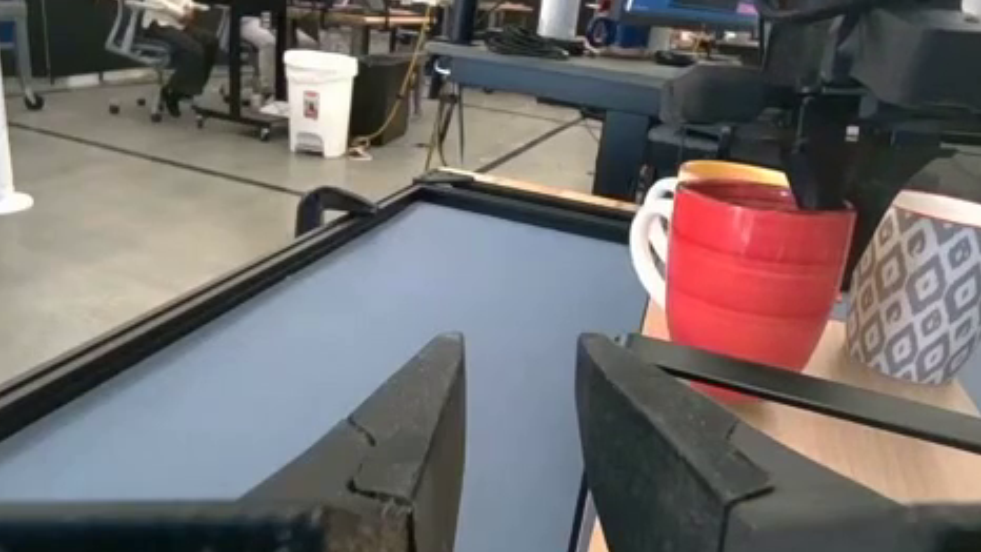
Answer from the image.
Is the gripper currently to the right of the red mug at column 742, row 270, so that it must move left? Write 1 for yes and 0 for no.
0
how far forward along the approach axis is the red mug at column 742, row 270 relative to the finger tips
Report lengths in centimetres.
22.3 cm
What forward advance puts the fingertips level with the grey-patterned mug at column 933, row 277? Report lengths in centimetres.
26.8 cm
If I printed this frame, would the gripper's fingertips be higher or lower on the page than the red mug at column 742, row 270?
Lower
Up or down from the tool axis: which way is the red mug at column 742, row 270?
Down
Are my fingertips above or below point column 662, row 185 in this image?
Below
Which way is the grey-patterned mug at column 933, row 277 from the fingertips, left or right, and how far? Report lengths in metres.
Right by 0.265 m
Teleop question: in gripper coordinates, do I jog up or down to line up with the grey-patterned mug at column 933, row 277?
Down
